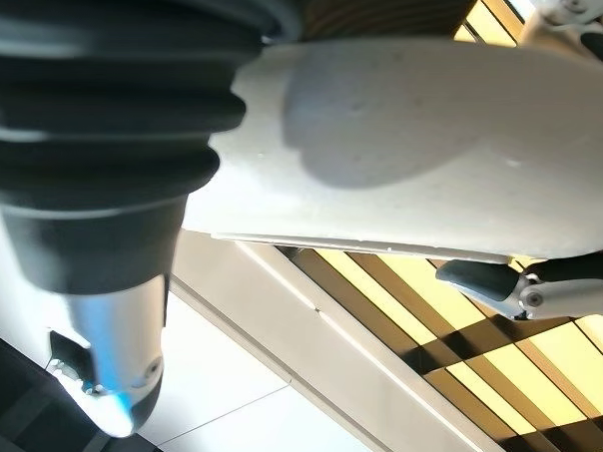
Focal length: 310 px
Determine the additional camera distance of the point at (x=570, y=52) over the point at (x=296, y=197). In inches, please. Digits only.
1.0
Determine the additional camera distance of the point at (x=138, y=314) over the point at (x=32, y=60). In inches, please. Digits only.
1.1
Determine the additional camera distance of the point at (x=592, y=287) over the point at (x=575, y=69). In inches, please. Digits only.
2.2
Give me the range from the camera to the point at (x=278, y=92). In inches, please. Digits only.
3.0
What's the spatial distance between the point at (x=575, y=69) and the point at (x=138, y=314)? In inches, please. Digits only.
4.7
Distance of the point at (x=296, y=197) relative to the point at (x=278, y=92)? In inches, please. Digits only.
1.1
